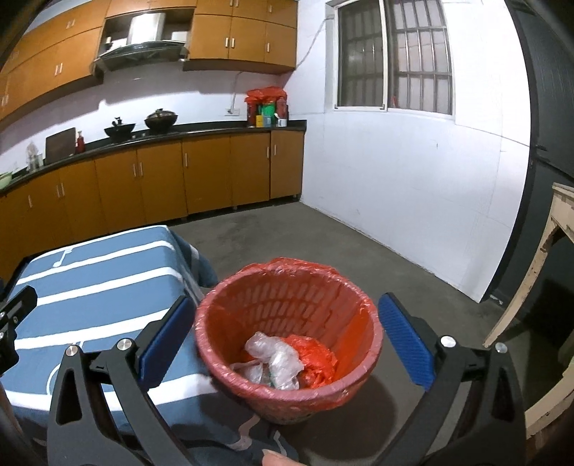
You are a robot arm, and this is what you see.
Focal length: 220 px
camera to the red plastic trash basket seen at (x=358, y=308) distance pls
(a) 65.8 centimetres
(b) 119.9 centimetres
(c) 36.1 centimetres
(c) 36.1 centimetres
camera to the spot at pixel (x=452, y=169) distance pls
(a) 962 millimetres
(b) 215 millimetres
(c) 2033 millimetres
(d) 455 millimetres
(a) 962 millimetres
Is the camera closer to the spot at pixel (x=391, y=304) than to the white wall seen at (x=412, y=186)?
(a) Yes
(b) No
(a) Yes
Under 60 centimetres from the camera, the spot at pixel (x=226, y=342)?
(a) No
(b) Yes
(b) Yes
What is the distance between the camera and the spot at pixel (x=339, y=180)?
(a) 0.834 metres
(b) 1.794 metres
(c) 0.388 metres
(b) 1.794 metres
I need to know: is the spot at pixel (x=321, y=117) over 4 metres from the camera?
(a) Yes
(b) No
(b) No
